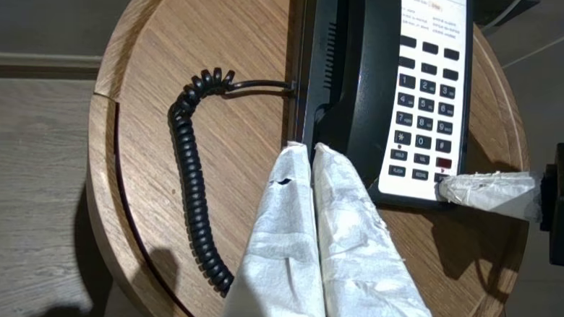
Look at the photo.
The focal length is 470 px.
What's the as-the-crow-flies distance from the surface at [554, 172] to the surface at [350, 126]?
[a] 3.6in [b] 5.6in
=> b
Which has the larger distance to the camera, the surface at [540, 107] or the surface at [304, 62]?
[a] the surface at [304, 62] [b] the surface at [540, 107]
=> b
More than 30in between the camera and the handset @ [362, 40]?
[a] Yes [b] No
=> b
